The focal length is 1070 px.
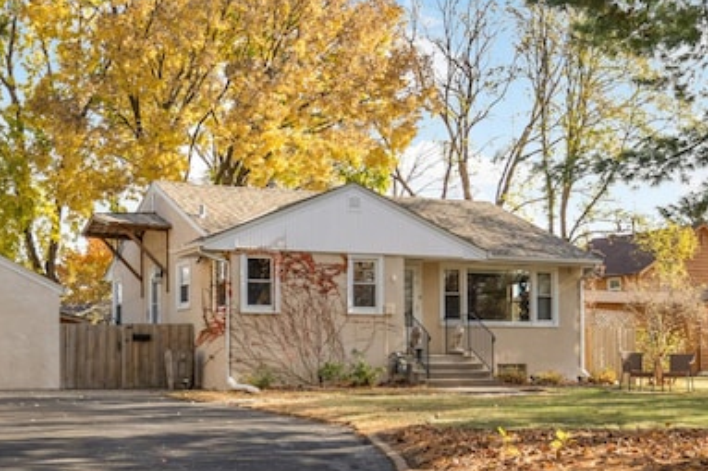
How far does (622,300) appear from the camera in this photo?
40889 millimetres

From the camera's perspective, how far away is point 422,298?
25.5 metres

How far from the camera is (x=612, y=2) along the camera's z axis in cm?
1234

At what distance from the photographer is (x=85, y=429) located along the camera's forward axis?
12681 mm

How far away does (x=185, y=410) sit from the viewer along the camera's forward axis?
15.8 meters

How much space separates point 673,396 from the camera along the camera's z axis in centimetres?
1955

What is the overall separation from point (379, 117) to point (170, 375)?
13926 millimetres

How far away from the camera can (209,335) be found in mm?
23346

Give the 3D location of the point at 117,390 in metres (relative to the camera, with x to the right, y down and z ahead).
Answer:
(-5.05, 3.31, 22.56)

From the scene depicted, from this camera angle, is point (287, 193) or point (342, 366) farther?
point (287, 193)

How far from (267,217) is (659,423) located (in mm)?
11539

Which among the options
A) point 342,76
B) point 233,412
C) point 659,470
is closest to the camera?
point 659,470

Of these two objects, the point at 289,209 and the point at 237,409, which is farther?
the point at 289,209

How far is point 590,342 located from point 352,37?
12400mm

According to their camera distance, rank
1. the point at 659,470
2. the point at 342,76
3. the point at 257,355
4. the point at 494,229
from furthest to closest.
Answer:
the point at 342,76 > the point at 494,229 > the point at 257,355 > the point at 659,470

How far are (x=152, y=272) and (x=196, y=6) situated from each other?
8717 mm

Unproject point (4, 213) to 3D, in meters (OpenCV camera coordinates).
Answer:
(-10.41, -0.68, 31.52)

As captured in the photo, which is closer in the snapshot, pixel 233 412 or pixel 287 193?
pixel 233 412

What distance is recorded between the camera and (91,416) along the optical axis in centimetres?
1453

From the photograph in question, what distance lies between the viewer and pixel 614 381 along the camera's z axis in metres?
27.4

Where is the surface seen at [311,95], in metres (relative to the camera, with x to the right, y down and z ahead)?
(-1.34, -4.36, 33.73)

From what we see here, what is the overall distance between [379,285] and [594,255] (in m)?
6.34

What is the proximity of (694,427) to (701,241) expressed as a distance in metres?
36.3
